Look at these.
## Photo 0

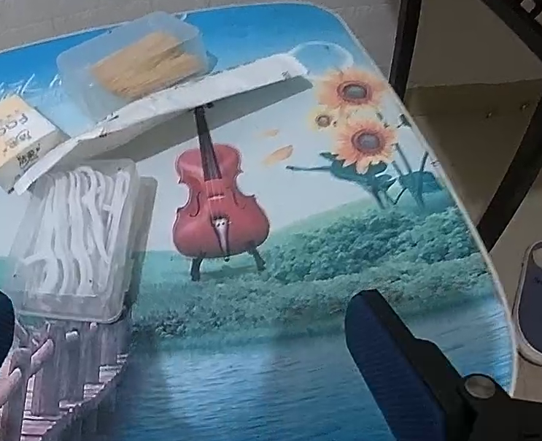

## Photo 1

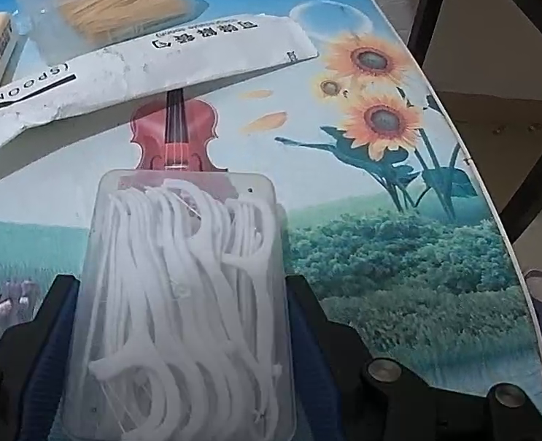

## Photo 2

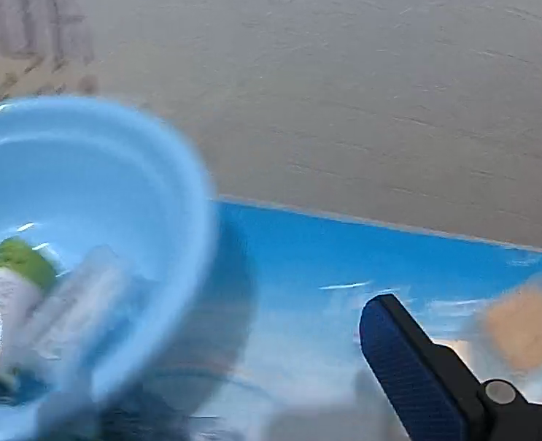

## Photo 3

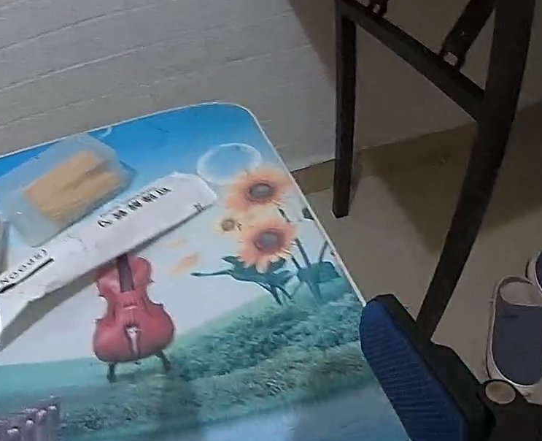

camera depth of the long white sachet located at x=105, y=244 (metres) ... 0.260
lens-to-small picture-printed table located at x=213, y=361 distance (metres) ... 0.218
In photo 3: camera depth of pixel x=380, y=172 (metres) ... 1.149
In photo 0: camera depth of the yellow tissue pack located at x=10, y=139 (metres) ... 0.224
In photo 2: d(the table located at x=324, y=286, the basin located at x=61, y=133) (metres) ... 0.213
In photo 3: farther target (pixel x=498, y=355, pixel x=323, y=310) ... pixel x=498, y=355
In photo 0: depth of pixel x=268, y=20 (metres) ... 0.339
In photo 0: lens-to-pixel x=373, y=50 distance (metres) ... 0.905
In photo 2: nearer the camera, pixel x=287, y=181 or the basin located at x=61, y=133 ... basin located at x=61, y=133
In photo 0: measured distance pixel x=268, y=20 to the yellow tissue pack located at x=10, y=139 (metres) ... 0.224
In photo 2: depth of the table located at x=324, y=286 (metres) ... 0.303
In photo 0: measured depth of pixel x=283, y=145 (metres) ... 0.248
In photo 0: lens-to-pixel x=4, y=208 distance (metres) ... 0.220
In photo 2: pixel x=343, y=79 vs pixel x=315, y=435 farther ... pixel x=343, y=79
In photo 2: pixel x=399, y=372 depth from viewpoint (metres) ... 0.095
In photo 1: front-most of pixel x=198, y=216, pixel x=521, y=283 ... pixel x=198, y=216
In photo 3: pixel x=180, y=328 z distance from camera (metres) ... 0.233
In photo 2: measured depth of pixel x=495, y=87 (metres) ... 0.659
